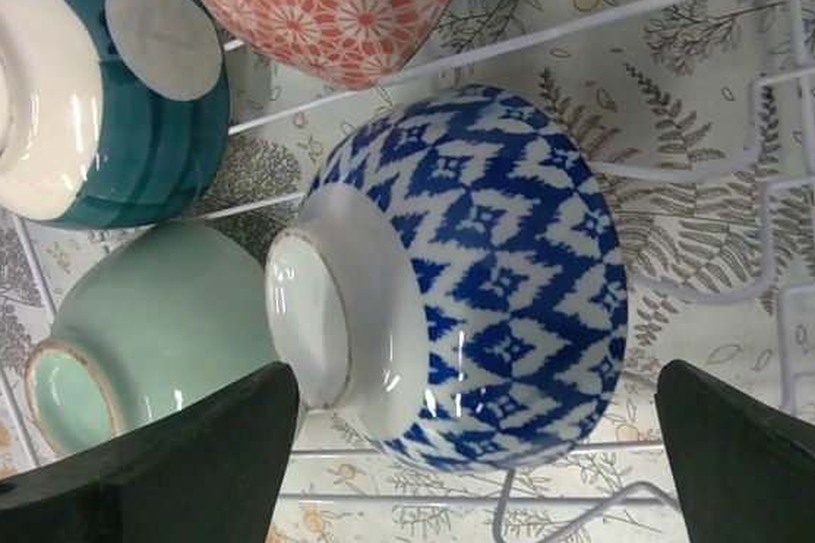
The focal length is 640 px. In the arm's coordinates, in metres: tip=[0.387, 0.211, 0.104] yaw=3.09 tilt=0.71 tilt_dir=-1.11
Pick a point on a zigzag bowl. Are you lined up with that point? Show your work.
Zigzag bowl: pixel (467, 275)
Where the gripper would land, going straight down: (476, 373)
Error right in the picture ≈ -0.001 m
Error up in the picture ≈ 0.024 m
Picture right, in the arm's axes = (cos(yaw), sin(yaw)) = (cos(3.09), sin(3.09)) = (-0.999, 0.052)
Picture up, in the arm's axes = (-sin(yaw), cos(yaw)) = (-0.052, -0.999)
Move = error right × picture right + error up × picture up = -0.001 × (-0.999, 0.052) + 0.024 × (-0.052, -0.999) = (0.000, -0.024) m
Goal = tip + move = (0.387, 0.211) + (0.000, -0.024) = (0.387, 0.187) m
Distance to move = √(0.000² + (-0.024)²) = 0.024 m
Lined up (within 0.02 m)? 0.024 ≥ 0.02, so no
